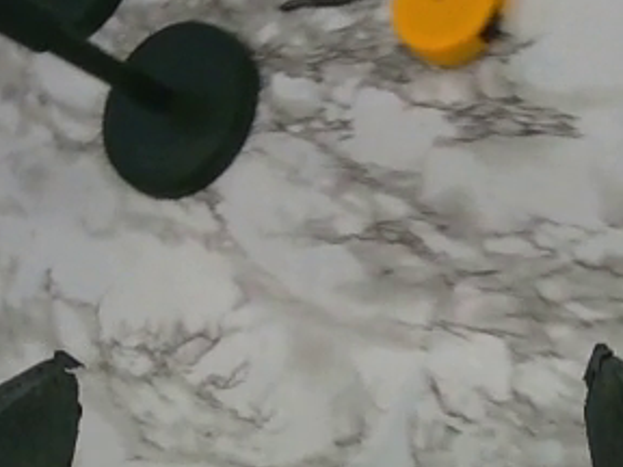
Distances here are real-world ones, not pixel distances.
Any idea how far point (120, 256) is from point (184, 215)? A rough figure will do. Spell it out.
fifty-two millimetres
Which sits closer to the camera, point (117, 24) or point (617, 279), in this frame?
point (617, 279)
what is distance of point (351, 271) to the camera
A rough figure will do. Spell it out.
four hundred thirty-four millimetres
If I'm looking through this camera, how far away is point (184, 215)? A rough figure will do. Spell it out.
five hundred three millimetres
